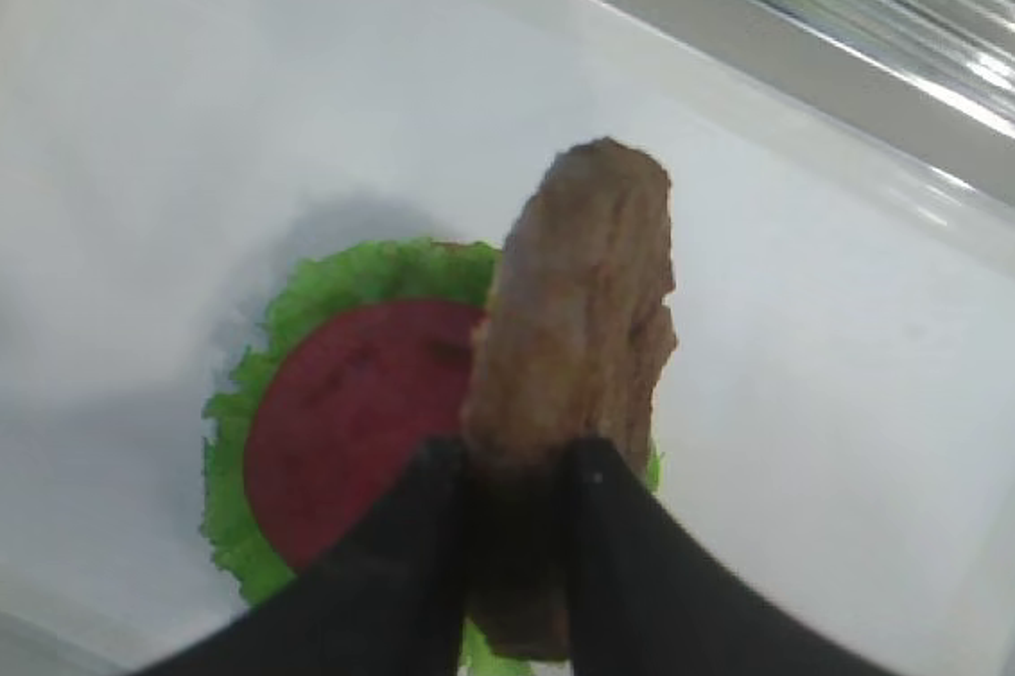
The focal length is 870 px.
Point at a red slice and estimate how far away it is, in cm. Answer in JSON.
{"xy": [375, 382], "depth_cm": 22.6}
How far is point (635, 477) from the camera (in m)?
0.103
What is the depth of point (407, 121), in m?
0.250
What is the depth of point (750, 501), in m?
0.257
